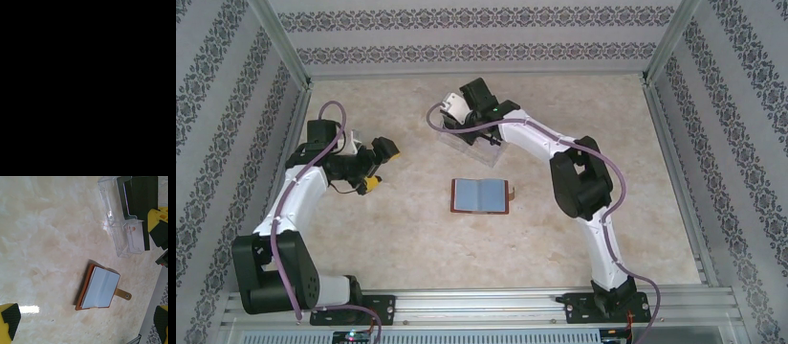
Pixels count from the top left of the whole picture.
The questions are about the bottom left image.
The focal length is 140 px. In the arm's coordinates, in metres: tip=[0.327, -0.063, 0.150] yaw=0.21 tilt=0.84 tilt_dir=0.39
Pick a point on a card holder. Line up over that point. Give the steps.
Card holder: at (100, 288)
Spot straight below the gripper: (10, 264)
Offset right in the image ≈ 0.186 m
Offset up in the image ≈ -0.106 m
Image right, in the arm's axes = (cos(yaw), sin(yaw)) = (cos(0.21), sin(0.21)) = (0.978, 0.208)
Image up, in the arm's axes = (-sin(yaw), cos(yaw)) = (-0.208, 0.978)
Move = offset right × image right + offset up × image up = 0.186 × (0.978, 0.208) + (-0.106) × (-0.208, 0.978) = (0.204, -0.065) m
Goal = tip + move = (0.327, -0.063) + (0.204, -0.065) = (0.531, -0.128) m
Length of the move = √(0.204² + (-0.065)²) = 0.214 m
Lined up already (within 0.02 m)? 0.214 ≥ 0.02, so no
